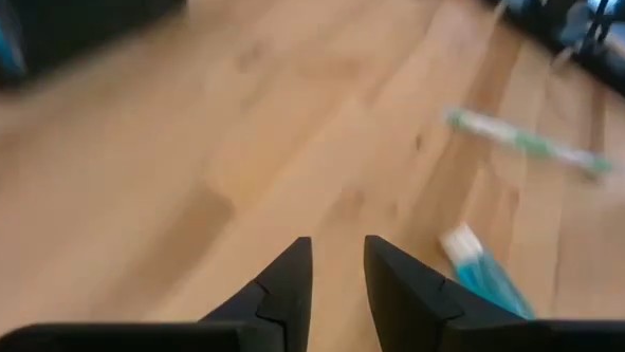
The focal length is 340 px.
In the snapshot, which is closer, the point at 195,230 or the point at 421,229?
the point at 195,230

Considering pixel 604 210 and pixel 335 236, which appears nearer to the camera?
pixel 335 236

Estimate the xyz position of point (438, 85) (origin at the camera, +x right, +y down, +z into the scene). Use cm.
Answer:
(12.6, -9.1, 34.4)

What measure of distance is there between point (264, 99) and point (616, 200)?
0.36 metres

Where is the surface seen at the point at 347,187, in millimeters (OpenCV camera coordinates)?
(25, 8, 246)

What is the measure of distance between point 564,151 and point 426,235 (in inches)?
8.75

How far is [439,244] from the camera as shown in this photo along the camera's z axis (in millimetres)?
247

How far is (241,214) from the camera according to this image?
210mm

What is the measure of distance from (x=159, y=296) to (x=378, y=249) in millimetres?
133

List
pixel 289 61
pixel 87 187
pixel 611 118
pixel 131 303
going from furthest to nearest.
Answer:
pixel 611 118
pixel 289 61
pixel 87 187
pixel 131 303

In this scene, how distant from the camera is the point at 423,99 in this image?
0.33 metres

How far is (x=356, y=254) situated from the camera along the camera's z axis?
22.2cm

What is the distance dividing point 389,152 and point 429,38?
18.7 cm

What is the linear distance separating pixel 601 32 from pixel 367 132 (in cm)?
41.1

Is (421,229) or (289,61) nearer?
(421,229)

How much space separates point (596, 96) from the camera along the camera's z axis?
44.6cm

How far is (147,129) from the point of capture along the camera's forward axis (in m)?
0.22

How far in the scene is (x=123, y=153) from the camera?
0.20 meters

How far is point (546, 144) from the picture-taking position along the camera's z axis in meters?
0.35

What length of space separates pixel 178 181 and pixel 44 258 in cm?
7.5

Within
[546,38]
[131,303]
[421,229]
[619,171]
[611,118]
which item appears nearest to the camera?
[131,303]

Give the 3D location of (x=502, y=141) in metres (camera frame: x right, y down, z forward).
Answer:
(0.185, -0.034, 0.332)

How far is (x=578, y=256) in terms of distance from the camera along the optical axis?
28.8 centimetres
